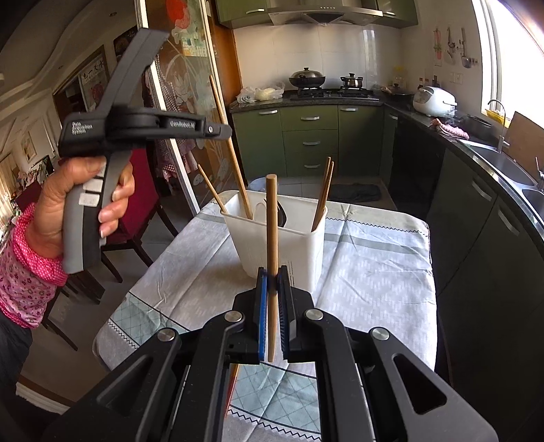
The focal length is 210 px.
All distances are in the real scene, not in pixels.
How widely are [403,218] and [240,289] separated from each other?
41.4 cm

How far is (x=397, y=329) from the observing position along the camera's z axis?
0.875ft

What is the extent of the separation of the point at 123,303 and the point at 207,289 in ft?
0.701

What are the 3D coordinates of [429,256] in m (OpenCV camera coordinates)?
(0.336, 0.073, 0.361)

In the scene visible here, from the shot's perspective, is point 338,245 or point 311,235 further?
point 338,245

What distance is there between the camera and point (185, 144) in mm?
1152

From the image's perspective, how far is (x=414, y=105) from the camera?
1083mm

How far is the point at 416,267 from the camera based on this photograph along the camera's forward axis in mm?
345

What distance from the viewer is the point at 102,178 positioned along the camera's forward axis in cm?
13.2

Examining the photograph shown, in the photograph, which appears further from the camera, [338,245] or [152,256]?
[152,256]

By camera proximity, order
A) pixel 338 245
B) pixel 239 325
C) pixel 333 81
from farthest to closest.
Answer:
pixel 333 81 > pixel 338 245 > pixel 239 325

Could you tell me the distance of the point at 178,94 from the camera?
90.5 cm

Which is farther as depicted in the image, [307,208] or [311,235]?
[307,208]

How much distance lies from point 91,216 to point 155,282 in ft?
1.076

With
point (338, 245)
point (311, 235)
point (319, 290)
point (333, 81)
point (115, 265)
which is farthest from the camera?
point (333, 81)

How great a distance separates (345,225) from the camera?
1.533ft

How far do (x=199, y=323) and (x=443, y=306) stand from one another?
1098mm

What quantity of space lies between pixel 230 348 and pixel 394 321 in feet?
1.063

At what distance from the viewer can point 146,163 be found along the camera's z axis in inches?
45.33

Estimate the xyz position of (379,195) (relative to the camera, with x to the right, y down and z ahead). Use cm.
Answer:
(93.1, -22.6, 167.5)

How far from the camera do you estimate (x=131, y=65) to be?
3.85 inches

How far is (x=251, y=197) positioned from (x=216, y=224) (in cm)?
23.6

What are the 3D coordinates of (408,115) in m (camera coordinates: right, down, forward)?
(0.852, -0.657, 1.016)
